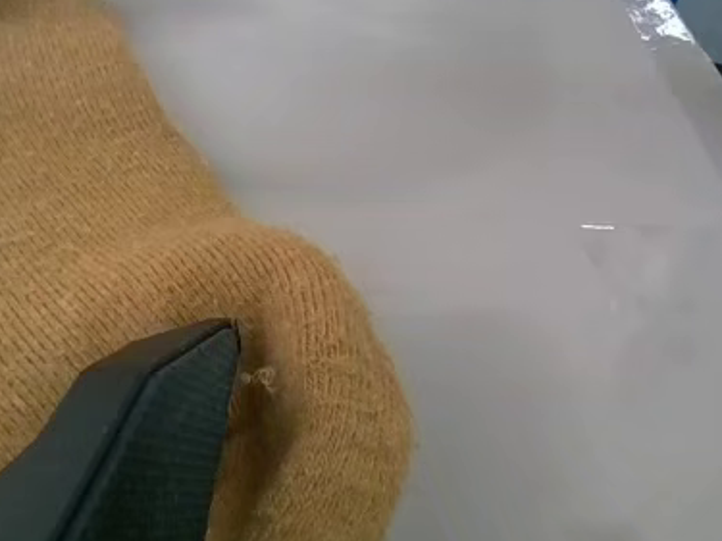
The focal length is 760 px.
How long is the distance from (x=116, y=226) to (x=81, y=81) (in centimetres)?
3.8

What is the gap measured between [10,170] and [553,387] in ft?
0.311

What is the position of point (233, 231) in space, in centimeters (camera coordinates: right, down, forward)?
(-1.7, -0.5, 10.8)

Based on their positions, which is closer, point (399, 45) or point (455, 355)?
point (455, 355)

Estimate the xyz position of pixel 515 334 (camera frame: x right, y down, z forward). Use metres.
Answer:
(0.027, 0.011, 0.133)

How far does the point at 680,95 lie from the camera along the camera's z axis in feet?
0.657

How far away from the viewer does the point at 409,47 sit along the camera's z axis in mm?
188

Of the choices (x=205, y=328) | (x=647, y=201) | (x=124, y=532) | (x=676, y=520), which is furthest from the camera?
(x=647, y=201)

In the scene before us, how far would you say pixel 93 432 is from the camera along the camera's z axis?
0.225 ft

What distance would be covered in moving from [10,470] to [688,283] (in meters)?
0.129

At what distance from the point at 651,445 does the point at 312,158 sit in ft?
0.274

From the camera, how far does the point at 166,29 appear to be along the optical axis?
171 millimetres

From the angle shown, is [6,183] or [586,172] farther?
[586,172]

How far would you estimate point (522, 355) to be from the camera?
0.130 metres

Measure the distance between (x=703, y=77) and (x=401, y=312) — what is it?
5.33 inches

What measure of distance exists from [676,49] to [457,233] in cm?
11.7

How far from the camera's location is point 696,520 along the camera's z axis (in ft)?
0.372

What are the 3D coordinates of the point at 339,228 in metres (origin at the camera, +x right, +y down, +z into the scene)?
(-0.004, -0.008, 0.142)

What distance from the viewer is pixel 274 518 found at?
0.084m

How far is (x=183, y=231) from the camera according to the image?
11.2 cm

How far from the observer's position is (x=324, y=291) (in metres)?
0.101

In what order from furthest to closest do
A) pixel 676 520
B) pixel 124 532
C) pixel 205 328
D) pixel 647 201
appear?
pixel 647 201, pixel 676 520, pixel 205 328, pixel 124 532
